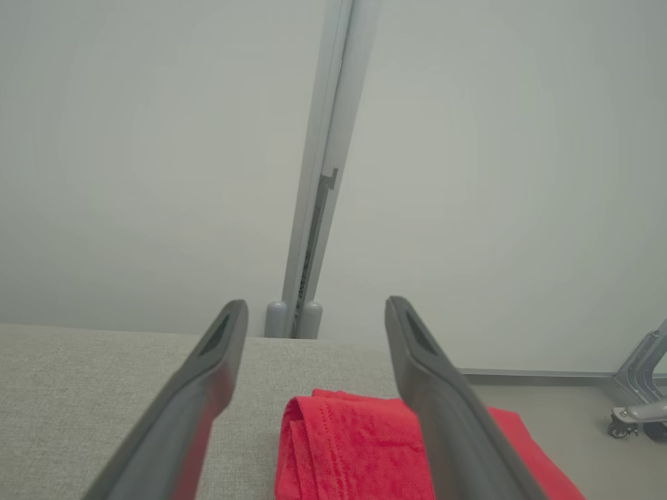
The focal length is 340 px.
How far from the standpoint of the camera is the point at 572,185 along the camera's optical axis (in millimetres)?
653

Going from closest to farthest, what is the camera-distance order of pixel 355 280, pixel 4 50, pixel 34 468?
pixel 34 468 → pixel 4 50 → pixel 355 280

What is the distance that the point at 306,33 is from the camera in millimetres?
488

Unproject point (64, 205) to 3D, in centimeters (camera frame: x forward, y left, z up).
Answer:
(52.8, 43.4, 7.4)

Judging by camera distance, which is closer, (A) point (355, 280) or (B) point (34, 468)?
(B) point (34, 468)

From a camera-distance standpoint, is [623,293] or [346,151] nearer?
[346,151]

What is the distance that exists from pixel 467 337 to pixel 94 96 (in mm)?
827

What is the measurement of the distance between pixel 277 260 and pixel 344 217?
0.14 metres

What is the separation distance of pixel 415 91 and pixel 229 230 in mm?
369

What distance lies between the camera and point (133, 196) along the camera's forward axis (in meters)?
0.54

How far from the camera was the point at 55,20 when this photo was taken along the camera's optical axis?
1.404 feet

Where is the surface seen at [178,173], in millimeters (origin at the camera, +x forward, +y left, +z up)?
(538, 246, 120)

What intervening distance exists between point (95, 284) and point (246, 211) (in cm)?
31.5

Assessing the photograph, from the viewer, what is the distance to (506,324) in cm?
78.7

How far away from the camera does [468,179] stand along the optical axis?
2.028ft

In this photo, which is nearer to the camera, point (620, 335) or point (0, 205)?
point (0, 205)

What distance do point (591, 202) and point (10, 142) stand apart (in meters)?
0.98

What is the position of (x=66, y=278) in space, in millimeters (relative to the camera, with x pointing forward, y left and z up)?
(579, 481, -50)

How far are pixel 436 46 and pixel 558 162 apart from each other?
0.995 feet

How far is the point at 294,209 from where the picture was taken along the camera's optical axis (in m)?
0.59

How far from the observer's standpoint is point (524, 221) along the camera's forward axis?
2.204 feet

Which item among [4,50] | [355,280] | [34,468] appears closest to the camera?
[34,468]

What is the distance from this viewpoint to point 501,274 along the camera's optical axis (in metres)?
0.72
